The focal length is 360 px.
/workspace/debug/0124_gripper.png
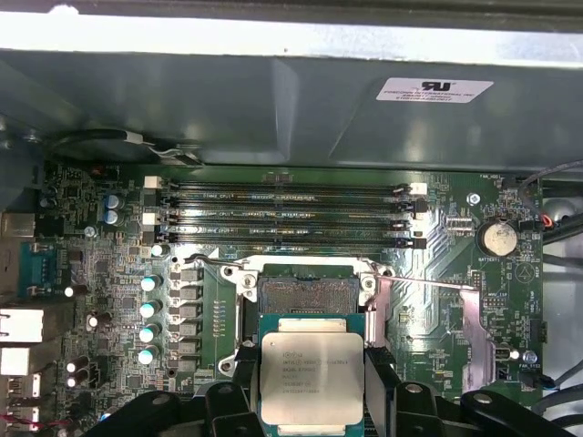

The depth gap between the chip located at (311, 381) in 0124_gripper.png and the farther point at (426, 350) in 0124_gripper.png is 7.2 centimetres.
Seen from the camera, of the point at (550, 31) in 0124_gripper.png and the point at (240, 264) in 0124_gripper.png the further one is the point at (240, 264) in 0124_gripper.png.
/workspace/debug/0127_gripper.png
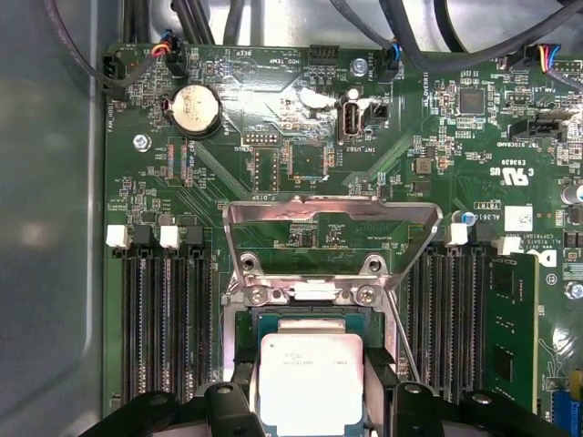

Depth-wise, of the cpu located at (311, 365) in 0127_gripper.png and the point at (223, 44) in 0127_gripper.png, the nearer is the cpu located at (311, 365) in 0127_gripper.png.
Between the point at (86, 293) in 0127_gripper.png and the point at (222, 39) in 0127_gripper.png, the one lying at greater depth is the point at (222, 39) in 0127_gripper.png.
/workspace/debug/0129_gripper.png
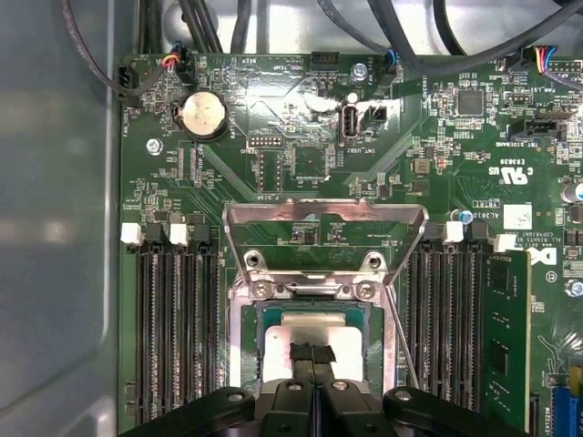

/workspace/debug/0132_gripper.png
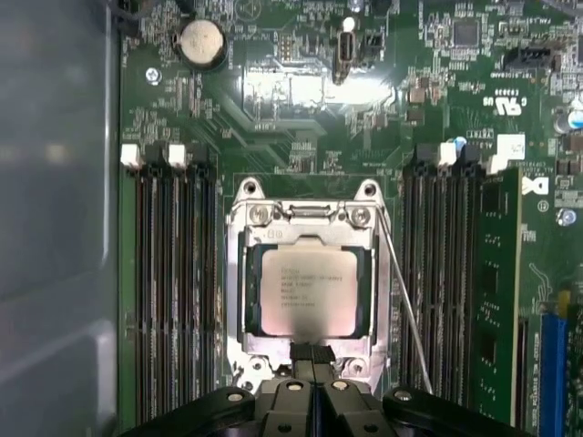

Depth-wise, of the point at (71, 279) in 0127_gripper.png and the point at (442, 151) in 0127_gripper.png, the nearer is the point at (71, 279) in 0127_gripper.png.
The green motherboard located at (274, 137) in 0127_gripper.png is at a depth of 16.0 centimetres.
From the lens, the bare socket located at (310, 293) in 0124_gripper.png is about 21.2 centimetres away.
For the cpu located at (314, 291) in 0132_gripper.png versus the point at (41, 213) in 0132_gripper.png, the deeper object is the cpu located at (314, 291) in 0132_gripper.png.
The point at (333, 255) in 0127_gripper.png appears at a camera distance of 16.1 centimetres.
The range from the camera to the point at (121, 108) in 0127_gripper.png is 15.7 centimetres.
